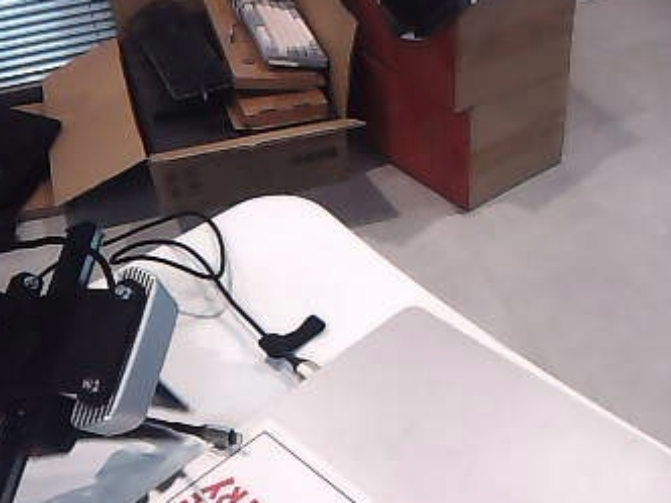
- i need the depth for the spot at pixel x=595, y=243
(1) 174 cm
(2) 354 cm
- 1
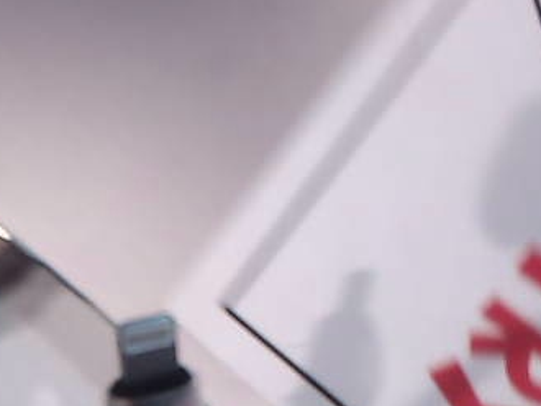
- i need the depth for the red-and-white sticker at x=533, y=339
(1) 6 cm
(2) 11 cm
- 2
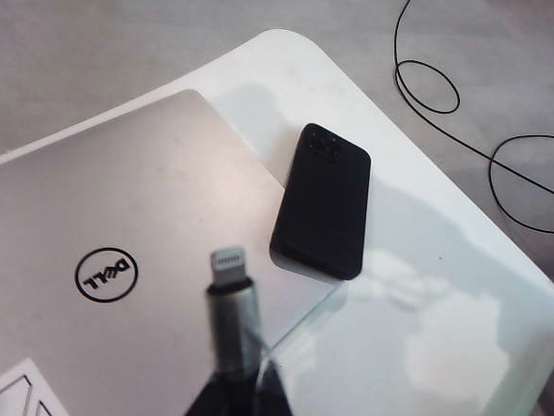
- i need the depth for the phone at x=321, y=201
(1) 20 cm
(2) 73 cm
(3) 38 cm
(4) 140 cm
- 3
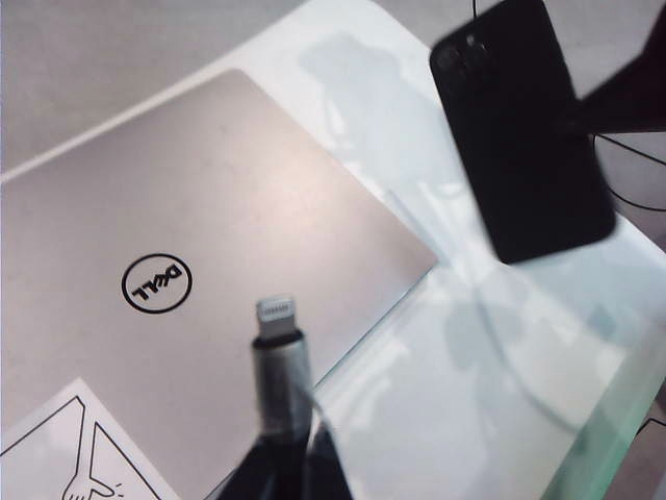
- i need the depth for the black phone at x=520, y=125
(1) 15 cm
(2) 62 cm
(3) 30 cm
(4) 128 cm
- 3
